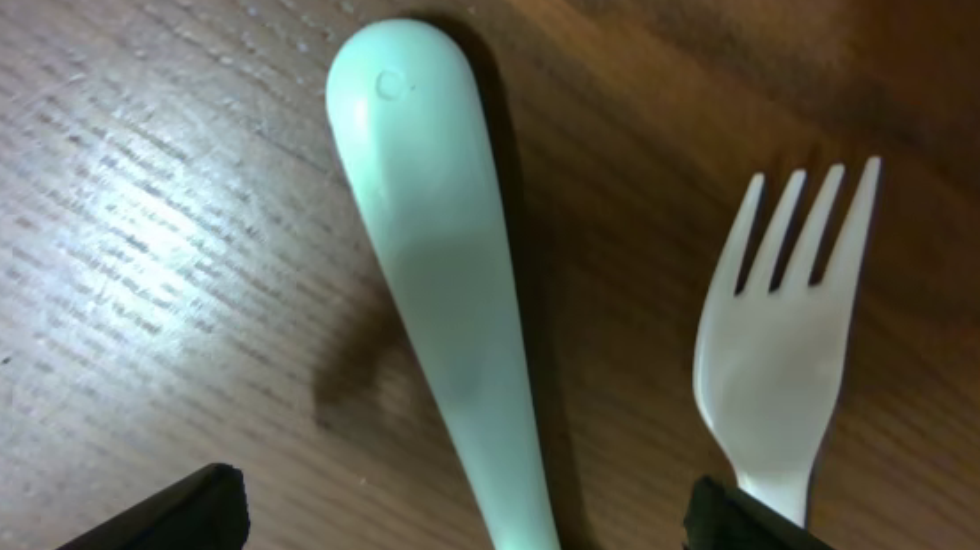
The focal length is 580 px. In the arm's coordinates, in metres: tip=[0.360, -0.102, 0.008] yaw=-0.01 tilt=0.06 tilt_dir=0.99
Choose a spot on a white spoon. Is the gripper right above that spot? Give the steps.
White spoon: at (405, 109)
Spot straight below the gripper: (458, 461)
Offset right in the picture ≈ -0.008 m
Offset up in the picture ≈ 0.063 m
Picture right, in the arm's axes = (cos(yaw), sin(yaw)) = (cos(-0.01), sin(-0.01)) = (1.000, -0.010)
Picture up, in the arm's axes = (-sin(yaw), cos(yaw)) = (0.010, 1.000)
Move = offset right × picture right + offset up × picture up = -0.008 × (1.000, -0.010) + 0.063 × (0.010, 1.000) = (-0.007, 0.063) m
Target = tip + move = (0.360, -0.102) + (-0.007, 0.063) = (0.353, -0.039) m
Distance to move = √((-0.007)² + 0.063²) = 0.063 m
Lined up (within 0.02 m)? 0.063 ≥ 0.02, so no
